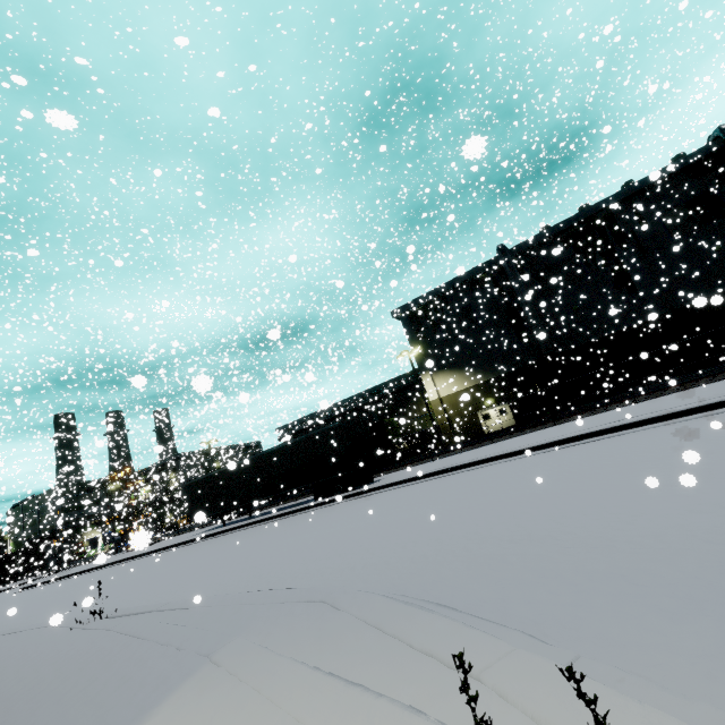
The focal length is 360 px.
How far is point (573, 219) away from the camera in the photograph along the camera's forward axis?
31812mm

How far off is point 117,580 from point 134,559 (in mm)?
10988

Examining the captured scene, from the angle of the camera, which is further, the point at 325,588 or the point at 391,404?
the point at 391,404

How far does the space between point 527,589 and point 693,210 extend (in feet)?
125

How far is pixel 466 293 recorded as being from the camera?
37.2 metres

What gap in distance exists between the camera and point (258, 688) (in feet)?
8.31

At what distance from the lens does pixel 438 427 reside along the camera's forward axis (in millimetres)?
37188

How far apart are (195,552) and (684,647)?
18.8 m

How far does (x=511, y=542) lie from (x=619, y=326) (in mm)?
32861

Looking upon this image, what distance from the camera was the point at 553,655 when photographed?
7.32 feet

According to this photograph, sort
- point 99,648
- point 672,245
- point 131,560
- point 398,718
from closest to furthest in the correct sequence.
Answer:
point 398,718, point 99,648, point 131,560, point 672,245

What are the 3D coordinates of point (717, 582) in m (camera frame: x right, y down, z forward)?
(2.48, 1.54, 2.54)

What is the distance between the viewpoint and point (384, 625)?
2.82 metres

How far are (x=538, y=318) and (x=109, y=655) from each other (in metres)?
34.0

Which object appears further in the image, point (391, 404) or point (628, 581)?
point (391, 404)

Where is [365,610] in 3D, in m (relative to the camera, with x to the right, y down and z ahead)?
(0.03, 2.20, 3.21)

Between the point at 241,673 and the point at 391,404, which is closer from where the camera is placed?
the point at 241,673

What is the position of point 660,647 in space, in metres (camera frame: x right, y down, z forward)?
(1.74, 1.66, 2.11)

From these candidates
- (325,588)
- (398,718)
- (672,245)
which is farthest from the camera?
(672,245)

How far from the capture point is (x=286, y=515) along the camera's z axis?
763 inches

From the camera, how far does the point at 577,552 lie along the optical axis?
3.74 meters

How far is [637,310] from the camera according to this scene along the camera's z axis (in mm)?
29891

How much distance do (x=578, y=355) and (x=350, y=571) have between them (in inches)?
1283
